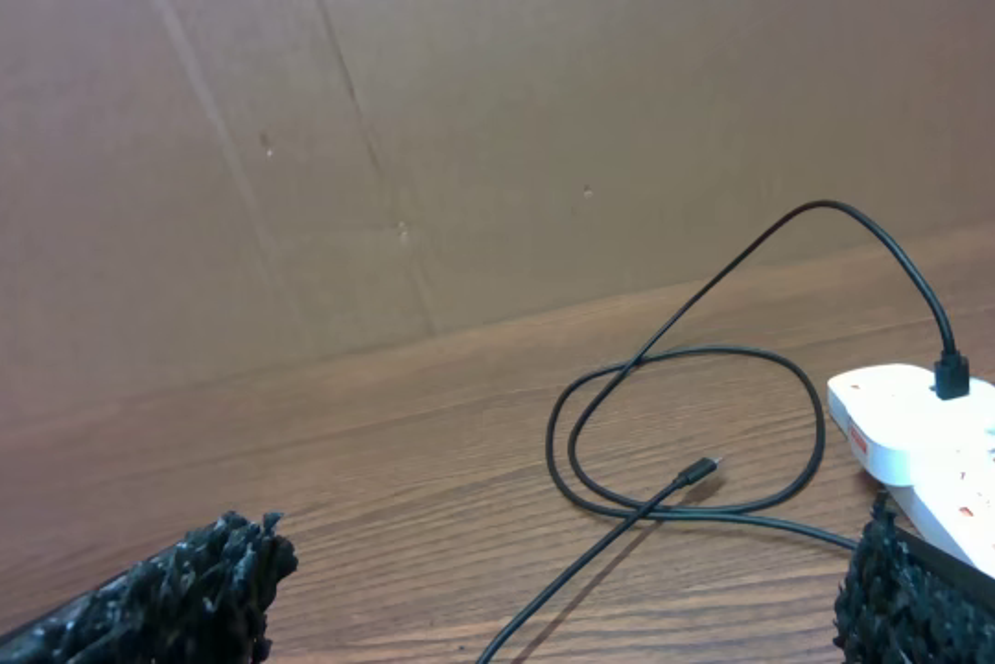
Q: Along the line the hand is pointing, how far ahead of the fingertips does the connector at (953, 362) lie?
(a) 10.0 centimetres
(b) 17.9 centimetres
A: b
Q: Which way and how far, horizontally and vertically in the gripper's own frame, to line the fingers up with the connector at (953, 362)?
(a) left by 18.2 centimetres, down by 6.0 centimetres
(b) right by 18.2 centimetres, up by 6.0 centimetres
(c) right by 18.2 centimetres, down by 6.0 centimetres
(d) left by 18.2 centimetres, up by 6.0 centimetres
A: c
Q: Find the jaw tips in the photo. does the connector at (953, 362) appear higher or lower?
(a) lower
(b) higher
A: b
